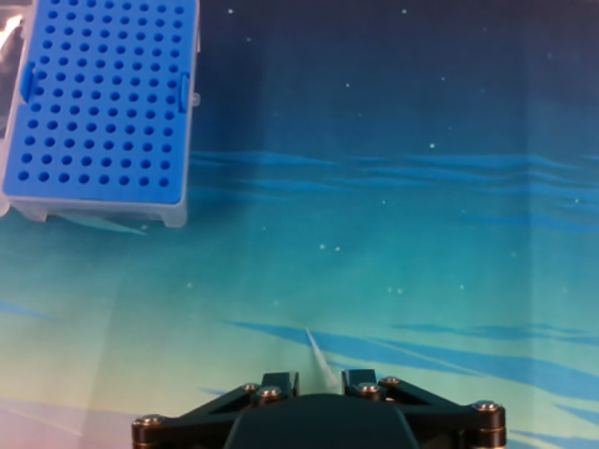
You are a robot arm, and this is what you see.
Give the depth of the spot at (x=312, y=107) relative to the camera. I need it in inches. 13.3 in or so.
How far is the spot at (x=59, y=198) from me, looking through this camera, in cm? 26.8 cm from the camera.
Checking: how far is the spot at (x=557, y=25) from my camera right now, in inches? Somewhere near 14.9 in.
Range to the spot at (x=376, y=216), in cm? 31.9 cm, roughly.
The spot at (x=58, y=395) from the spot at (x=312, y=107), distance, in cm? I'd say 20.5 cm.
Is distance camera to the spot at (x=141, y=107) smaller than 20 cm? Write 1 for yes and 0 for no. 0
